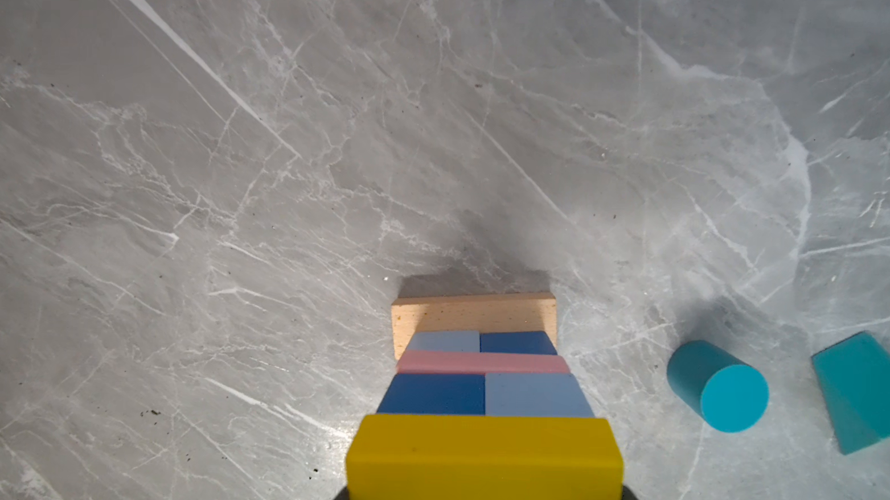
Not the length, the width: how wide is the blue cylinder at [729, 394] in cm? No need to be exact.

3 centimetres.

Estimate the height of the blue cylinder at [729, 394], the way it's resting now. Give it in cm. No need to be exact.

3 centimetres.

